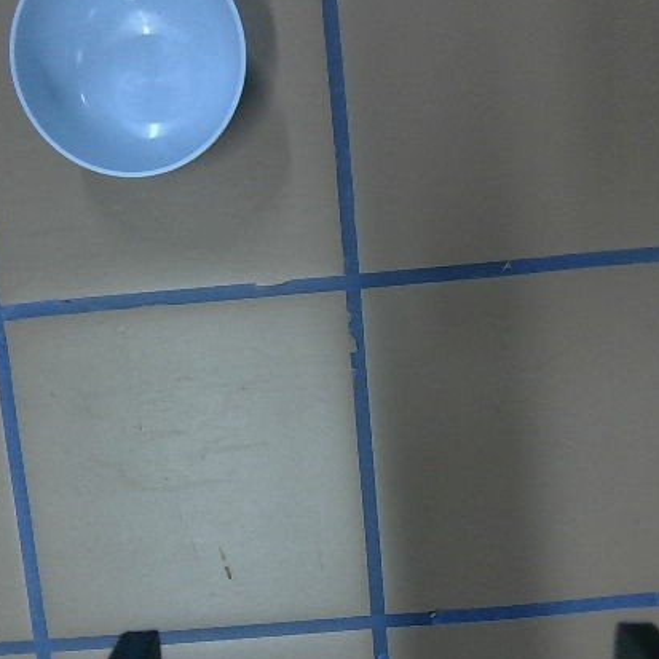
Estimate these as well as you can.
Aligning the TCP with the blue bowl at (130, 75) requires a shift to the left.
Along the tool axis, the blue bowl at (130, 75) sits beyond the tool tip by 330 millimeters.
To point right at the blue bowl at (130, 75), the image-frame shift for the gripper is up.
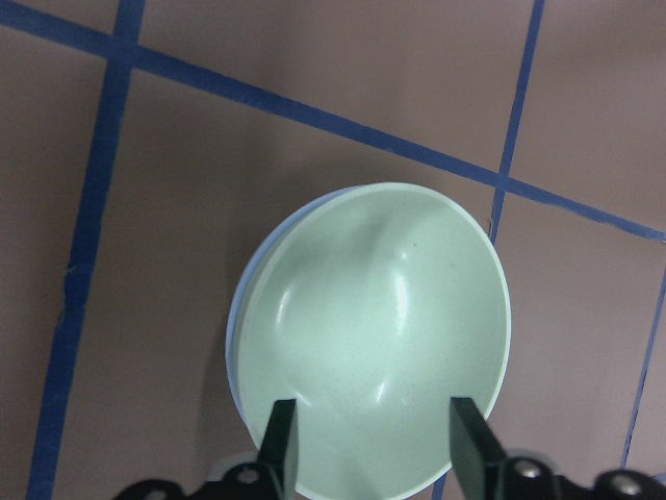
Aligning the TCP with the green bowl at (386, 324) requires a shift to the right.
Along the tool axis, the green bowl at (386, 324) sits beyond the tool tip by 117 millimeters.
